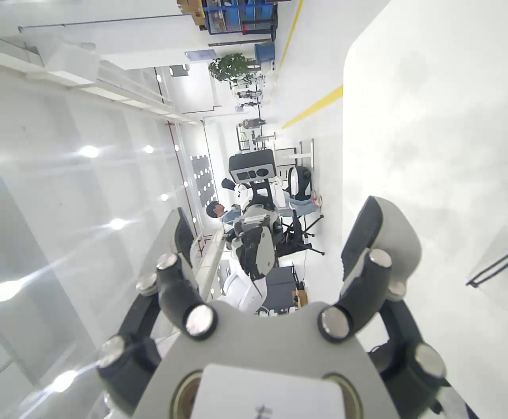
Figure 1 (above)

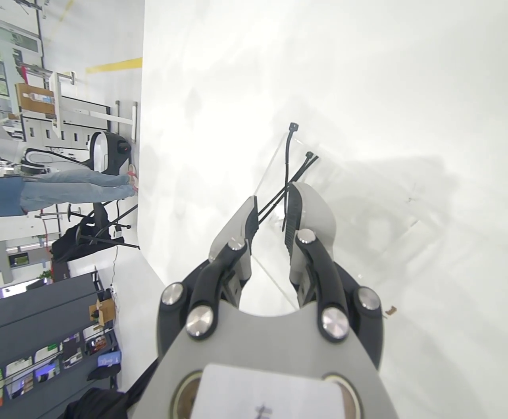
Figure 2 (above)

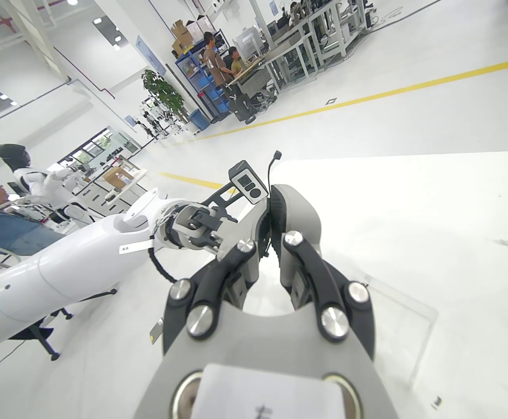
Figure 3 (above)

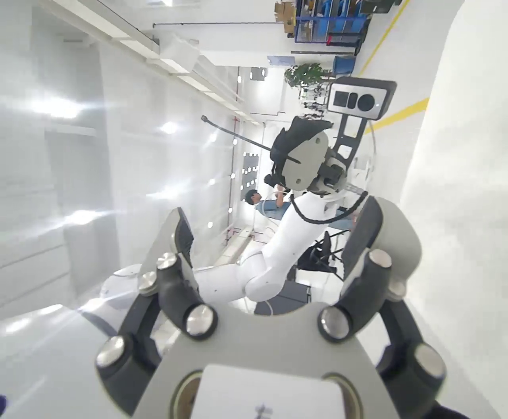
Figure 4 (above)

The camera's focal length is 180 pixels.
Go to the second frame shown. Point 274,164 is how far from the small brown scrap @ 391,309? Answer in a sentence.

I'd say 0.14 m.

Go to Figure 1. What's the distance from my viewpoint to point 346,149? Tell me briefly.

Looks like 0.49 m.

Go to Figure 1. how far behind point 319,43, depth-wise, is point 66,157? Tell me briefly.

1.60 m more distance.

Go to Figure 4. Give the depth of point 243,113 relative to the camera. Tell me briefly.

Maybe 7.06 m.

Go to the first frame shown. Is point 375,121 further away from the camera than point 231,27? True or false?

false

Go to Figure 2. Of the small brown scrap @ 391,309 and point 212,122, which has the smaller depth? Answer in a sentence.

Pretty sure it's the small brown scrap @ 391,309.

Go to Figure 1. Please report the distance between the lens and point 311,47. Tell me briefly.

Depth: 2.42 m.

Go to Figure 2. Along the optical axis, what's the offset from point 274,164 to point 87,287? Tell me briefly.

Around 3.37 m deeper.

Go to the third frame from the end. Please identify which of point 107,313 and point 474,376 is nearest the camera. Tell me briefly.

Point 474,376.

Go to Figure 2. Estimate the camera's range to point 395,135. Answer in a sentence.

I'd estimate 0.11 m.

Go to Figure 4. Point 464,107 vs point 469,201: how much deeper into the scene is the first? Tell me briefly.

Looks like 0.04 m.

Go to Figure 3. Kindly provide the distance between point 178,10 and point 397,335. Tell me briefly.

approx 6.30 m

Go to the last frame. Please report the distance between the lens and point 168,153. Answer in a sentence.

I'd say 5.06 m.

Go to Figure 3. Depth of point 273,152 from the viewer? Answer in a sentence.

Its depth is about 2.28 m.

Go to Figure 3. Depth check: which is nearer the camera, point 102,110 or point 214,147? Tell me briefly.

Should be point 214,147.

